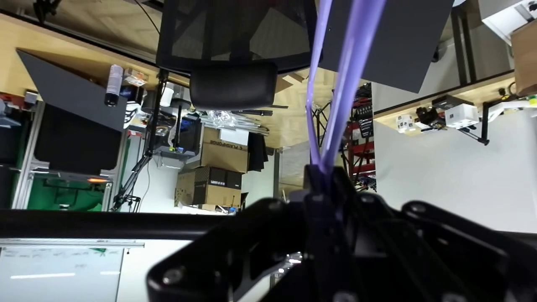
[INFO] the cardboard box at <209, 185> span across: 0.4 m
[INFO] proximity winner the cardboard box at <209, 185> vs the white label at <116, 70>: The white label
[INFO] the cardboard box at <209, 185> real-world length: 0.9 m
